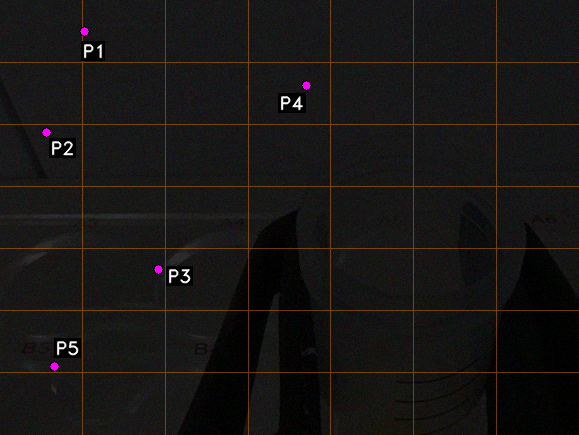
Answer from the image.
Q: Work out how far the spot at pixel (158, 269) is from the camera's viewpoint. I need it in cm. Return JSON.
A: {"answer_cm": 24.4}
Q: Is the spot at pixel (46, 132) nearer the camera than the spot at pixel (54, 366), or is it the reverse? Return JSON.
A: {"answer": "spot at pixel (54, 366)"}
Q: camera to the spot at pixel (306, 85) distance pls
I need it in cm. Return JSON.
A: {"answer_cm": 25.2}
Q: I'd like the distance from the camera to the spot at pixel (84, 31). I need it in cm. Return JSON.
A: {"answer_cm": 24.4}
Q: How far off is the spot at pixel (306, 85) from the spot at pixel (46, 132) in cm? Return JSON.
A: {"answer_cm": 10.8}
